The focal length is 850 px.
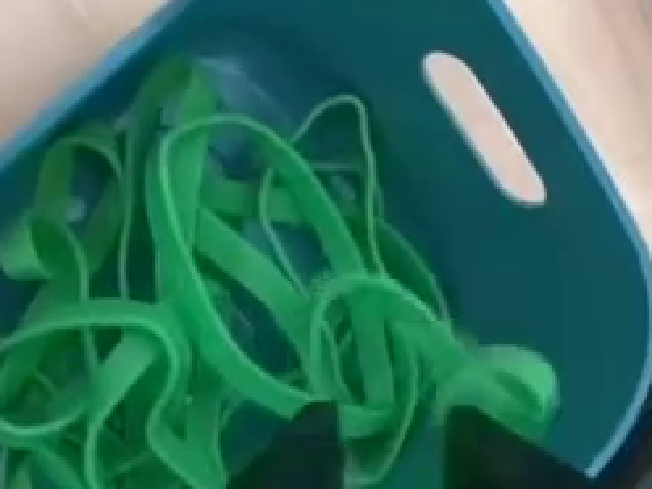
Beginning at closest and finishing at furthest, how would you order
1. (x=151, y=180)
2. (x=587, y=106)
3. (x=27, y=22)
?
(x=151, y=180)
(x=27, y=22)
(x=587, y=106)

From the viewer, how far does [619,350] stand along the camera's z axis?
0.501 ft

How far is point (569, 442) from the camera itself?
154mm

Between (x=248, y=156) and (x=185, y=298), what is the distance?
33 mm

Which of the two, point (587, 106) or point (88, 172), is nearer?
point (88, 172)

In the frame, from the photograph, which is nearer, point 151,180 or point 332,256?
point 151,180

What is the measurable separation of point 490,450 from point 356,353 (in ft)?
0.235

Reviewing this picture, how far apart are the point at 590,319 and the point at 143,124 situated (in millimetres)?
87

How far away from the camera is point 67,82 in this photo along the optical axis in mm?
160

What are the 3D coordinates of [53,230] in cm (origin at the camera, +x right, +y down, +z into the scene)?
(-4.4, -0.2, 13.8)

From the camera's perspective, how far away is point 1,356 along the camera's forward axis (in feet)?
0.444

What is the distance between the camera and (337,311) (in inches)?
6.23

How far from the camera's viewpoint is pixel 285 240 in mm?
163

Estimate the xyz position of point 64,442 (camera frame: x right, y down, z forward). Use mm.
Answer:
(-42, 32, 136)

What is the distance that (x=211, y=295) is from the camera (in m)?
0.145

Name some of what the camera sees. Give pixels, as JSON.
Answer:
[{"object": "green rubber bands", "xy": [169, 385]}]

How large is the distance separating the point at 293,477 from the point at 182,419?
0.064 m

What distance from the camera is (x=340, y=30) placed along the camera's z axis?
0.482 ft
